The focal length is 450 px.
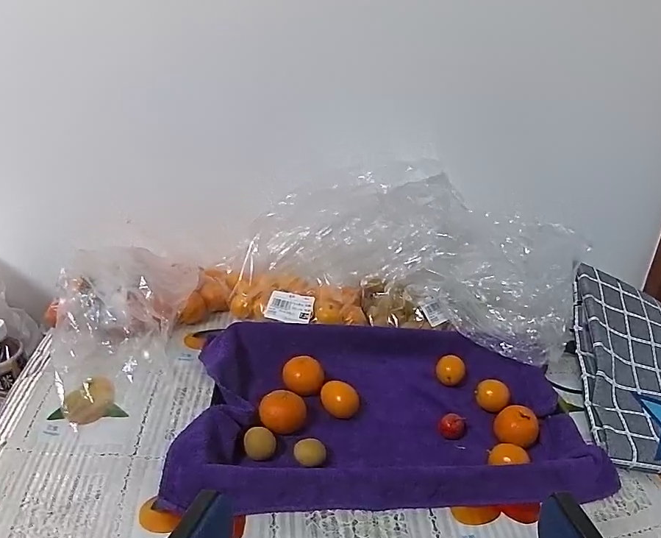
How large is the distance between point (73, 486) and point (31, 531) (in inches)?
2.22

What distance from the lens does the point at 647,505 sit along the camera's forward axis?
0.987ft

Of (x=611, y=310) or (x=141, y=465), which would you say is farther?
(x=611, y=310)

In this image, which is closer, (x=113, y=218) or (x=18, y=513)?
(x=18, y=513)

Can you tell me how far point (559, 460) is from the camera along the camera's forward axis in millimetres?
314

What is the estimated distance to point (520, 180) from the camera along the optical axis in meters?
0.625

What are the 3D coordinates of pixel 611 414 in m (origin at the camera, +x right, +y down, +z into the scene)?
(0.300, 0.144, 0.397)

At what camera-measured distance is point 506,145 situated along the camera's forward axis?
0.604 meters

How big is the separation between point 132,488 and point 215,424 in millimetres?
89

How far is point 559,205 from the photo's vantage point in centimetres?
64.3

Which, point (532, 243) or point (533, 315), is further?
point (533, 315)

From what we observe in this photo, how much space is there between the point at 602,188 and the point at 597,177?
2.2cm

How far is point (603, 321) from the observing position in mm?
502

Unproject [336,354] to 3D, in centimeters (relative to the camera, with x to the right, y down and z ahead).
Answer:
(0.6, 9.2, 48.3)

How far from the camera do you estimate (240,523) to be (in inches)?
11.40

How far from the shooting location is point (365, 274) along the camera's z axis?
0.583 m

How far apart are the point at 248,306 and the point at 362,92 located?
0.312m

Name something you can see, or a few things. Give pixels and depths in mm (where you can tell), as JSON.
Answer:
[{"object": "purple towel", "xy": [393, 461]}, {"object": "small red fruit", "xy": [453, 425], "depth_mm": 376}, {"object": "bottle", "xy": [3, 353], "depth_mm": 452}]
